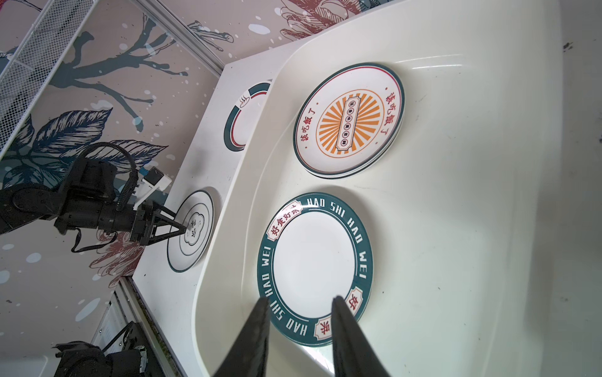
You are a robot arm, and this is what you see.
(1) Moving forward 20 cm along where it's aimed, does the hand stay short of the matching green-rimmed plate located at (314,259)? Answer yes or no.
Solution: No
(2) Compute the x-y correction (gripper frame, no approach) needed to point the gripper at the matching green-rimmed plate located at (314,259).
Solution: Right: 2.3 cm, down: 13.4 cm
